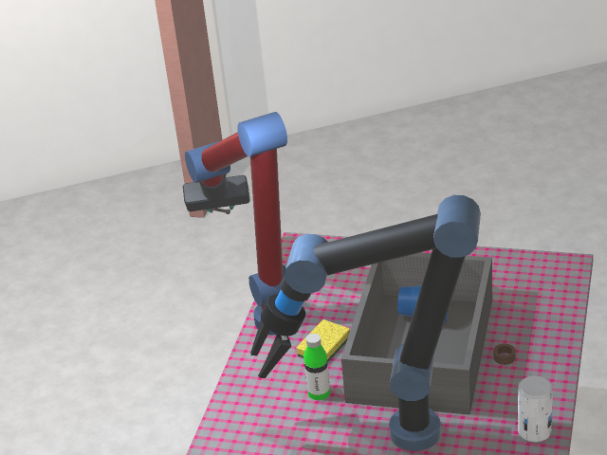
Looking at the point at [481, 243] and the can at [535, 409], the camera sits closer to the can at [535, 409].
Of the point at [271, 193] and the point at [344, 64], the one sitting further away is the point at [344, 64].
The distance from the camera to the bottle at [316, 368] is 2.79 m.
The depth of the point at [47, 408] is 4.01 m.
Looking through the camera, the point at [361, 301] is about 2.91 m away.
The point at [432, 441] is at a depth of 2.69 m.
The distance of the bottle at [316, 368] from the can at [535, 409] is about 0.46 m.
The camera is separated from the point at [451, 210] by 2.40 m.
